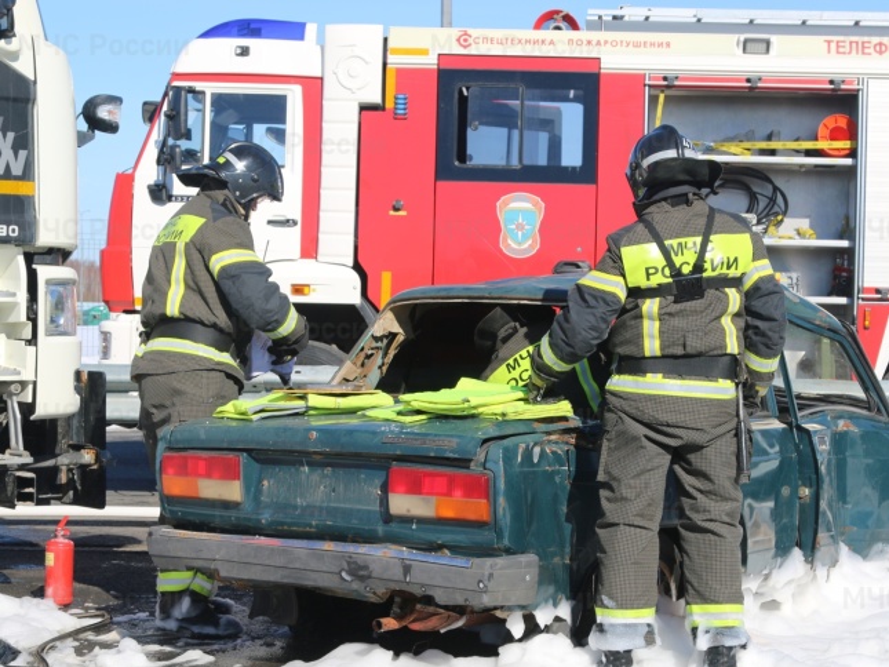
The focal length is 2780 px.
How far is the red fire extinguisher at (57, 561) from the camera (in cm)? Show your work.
Opposite edges: (62, 517), (61, 607)
Physical size ≈ 38.7 cm
Size in the image = √((62 − 61)² + (607 − 517)²) = 90 px
Distance from the camera = focal length × physical size / size in the image = 2780 × 38.7 / 90 = 1195.4 cm
